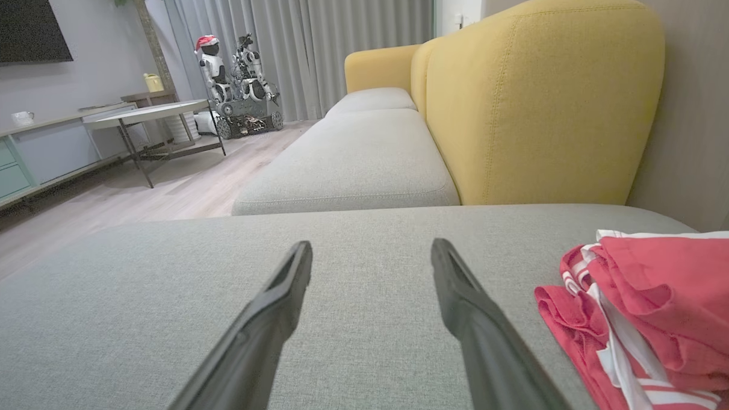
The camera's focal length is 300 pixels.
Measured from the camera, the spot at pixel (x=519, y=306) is 274 mm away.
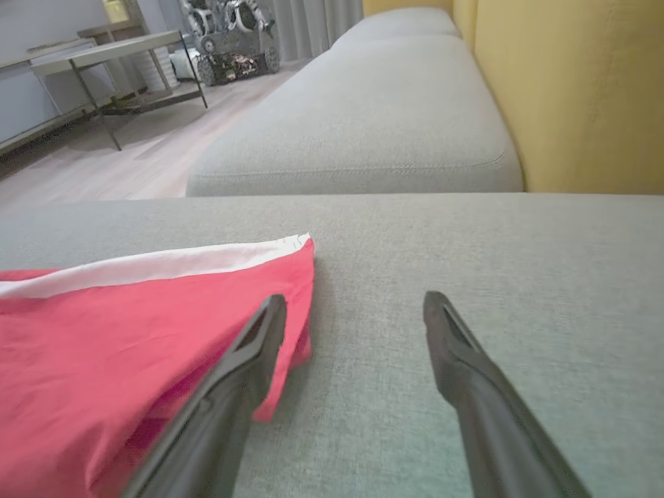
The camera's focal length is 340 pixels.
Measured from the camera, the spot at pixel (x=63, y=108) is 2241 mm away.
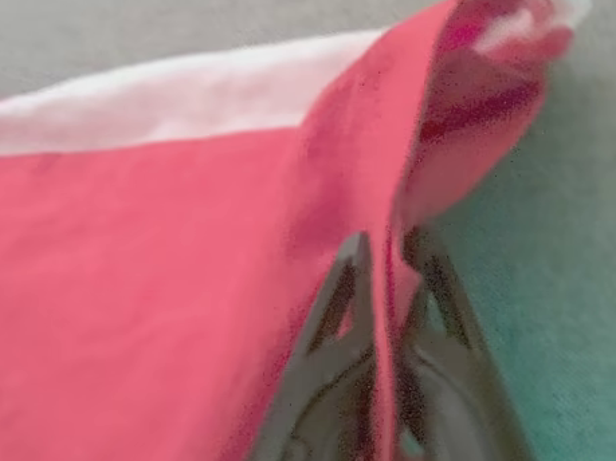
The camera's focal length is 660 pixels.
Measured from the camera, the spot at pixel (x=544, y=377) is 127 mm away.
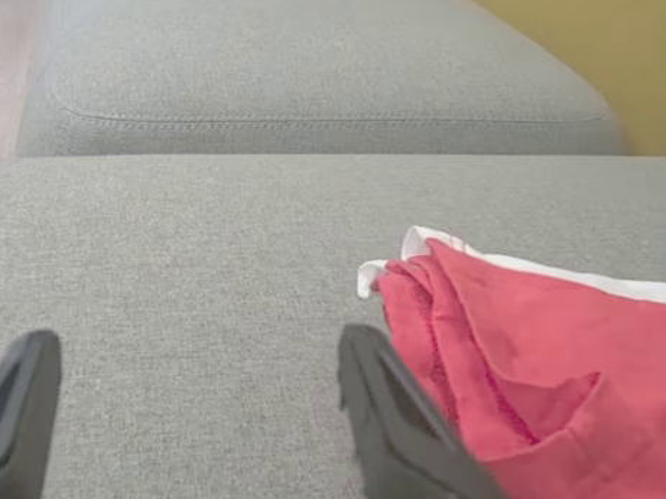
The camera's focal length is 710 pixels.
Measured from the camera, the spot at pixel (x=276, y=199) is 390 mm away.
